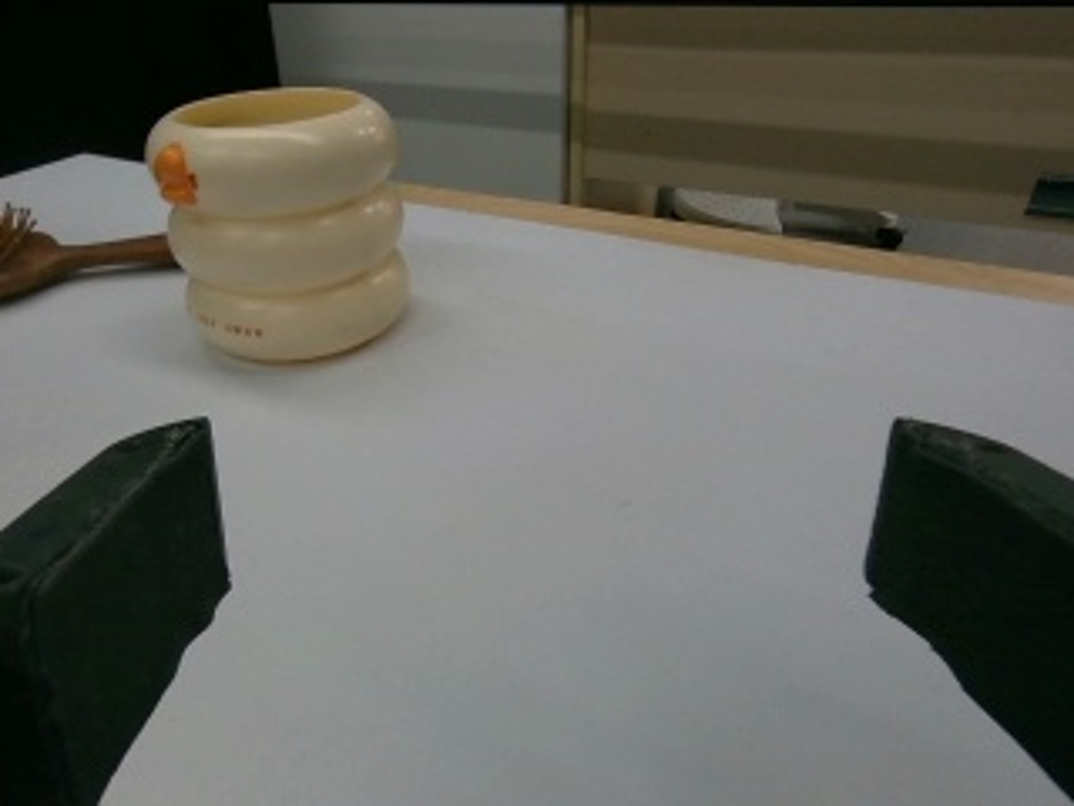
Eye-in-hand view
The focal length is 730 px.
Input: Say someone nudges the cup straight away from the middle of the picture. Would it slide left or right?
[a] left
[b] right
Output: [a] left
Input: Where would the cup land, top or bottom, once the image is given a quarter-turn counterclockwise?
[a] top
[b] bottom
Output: [b] bottom
